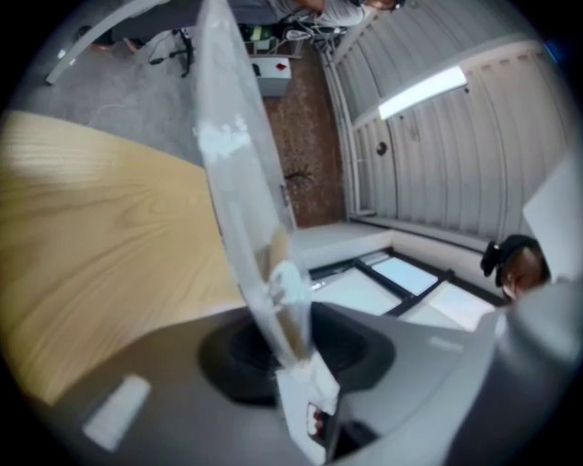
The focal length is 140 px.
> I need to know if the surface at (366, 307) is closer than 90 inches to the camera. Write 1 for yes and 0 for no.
1
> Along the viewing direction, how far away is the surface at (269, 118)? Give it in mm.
That's 2099 millimetres.
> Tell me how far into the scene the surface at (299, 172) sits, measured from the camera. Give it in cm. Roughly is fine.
Close to 226 centimetres.
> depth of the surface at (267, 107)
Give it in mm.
Estimated at 2036 millimetres.
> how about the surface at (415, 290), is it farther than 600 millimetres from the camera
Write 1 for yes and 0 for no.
1
